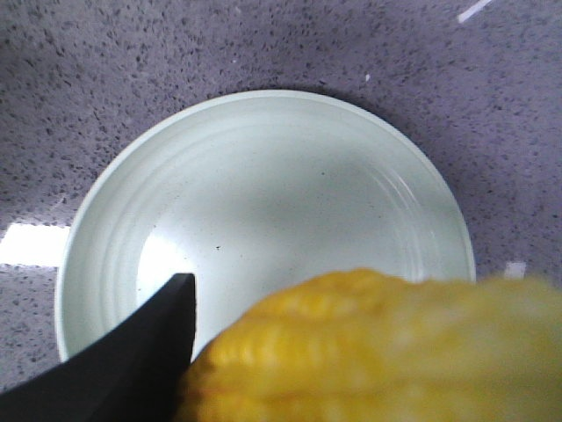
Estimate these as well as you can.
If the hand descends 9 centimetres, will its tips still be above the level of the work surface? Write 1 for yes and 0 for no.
1

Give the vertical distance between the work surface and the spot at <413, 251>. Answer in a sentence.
Its height is 2.0 centimetres.

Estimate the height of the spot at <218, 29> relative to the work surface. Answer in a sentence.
Its height is 0.0 centimetres.

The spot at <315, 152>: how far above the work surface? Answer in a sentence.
It's 1.8 centimetres up.

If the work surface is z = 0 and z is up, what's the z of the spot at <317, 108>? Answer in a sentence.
Its height is 2.8 centimetres.

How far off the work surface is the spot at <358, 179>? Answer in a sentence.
Its height is 1.7 centimetres.

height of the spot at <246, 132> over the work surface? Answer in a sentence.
Its height is 1.9 centimetres.

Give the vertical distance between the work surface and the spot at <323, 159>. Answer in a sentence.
Its height is 1.7 centimetres.

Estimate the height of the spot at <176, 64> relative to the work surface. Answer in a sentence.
It's 0.0 centimetres up.

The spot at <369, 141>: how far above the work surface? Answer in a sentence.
It's 2.6 centimetres up.

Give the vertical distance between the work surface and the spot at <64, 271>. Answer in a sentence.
It's 2.9 centimetres up.

